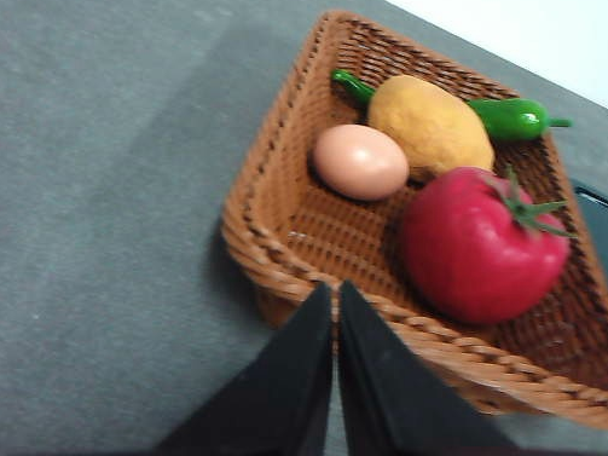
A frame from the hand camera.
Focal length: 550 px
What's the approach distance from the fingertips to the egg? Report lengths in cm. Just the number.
18.6

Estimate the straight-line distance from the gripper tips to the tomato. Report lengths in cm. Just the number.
14.5

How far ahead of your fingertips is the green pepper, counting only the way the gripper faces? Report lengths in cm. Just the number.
28.0

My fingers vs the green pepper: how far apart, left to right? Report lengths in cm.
right: 12.4

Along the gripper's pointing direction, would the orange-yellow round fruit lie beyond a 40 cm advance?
No

